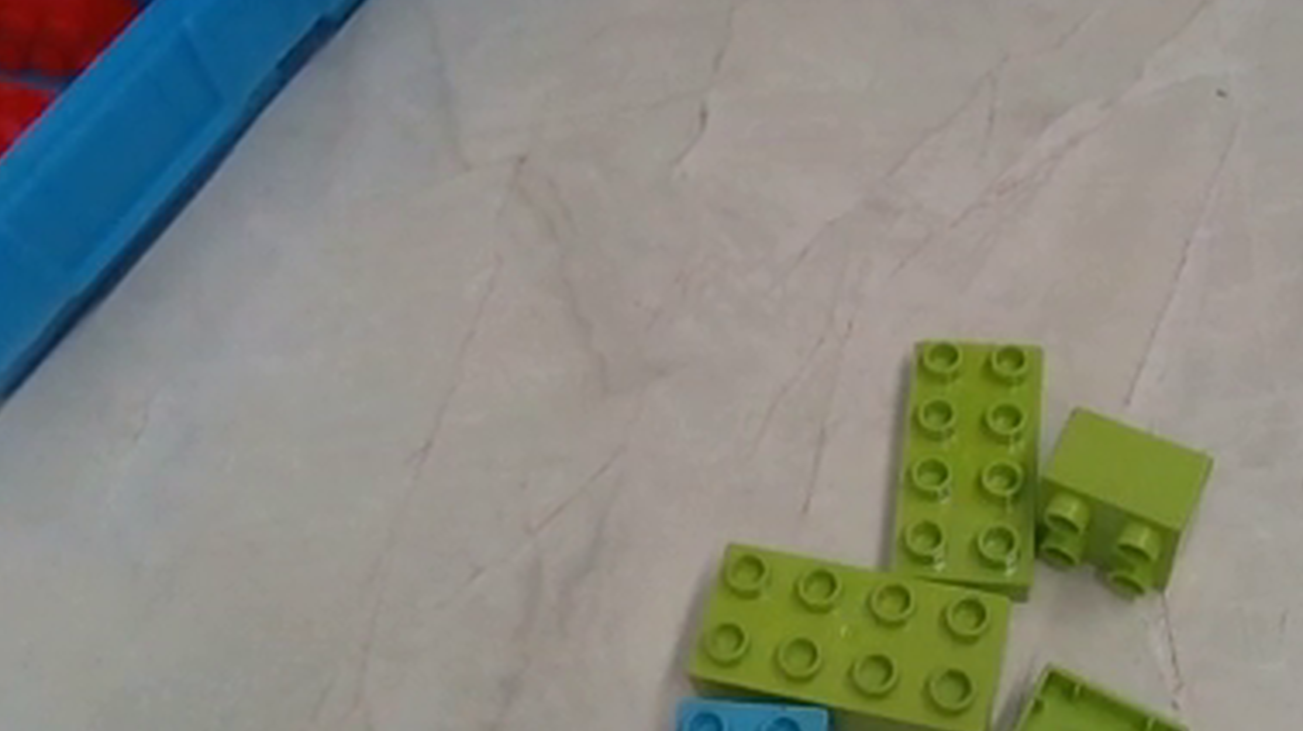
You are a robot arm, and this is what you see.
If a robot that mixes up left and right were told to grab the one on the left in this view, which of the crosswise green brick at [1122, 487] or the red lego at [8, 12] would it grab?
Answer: the crosswise green brick
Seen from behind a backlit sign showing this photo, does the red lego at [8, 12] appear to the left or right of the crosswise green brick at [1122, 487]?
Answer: right
